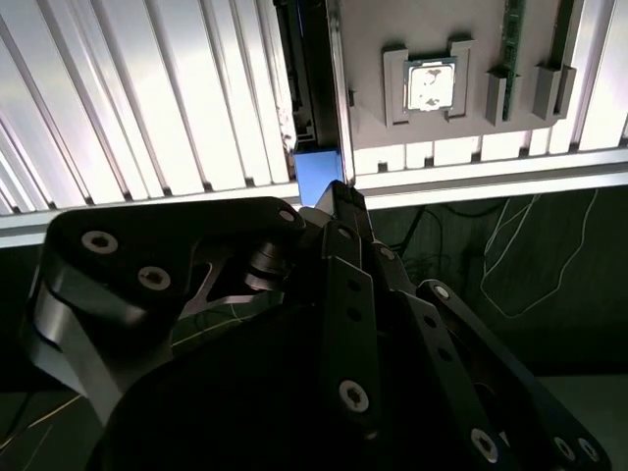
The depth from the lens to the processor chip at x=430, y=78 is 28.1 cm.
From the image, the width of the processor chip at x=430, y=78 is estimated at 3.5 cm.
